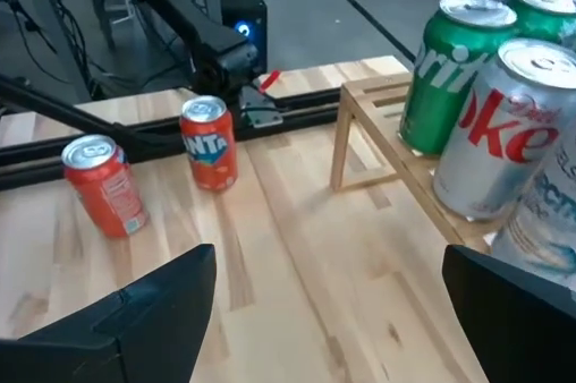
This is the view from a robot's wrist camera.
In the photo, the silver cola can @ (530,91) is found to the right of the gripper.
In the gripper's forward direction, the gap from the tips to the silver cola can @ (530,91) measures 12.4 cm.
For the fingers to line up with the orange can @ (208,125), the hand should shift 12.7 cm to the left.
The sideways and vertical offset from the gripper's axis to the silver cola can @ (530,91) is 11.9 cm to the right and 4.1 cm up.
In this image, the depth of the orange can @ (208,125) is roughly 44.1 cm.
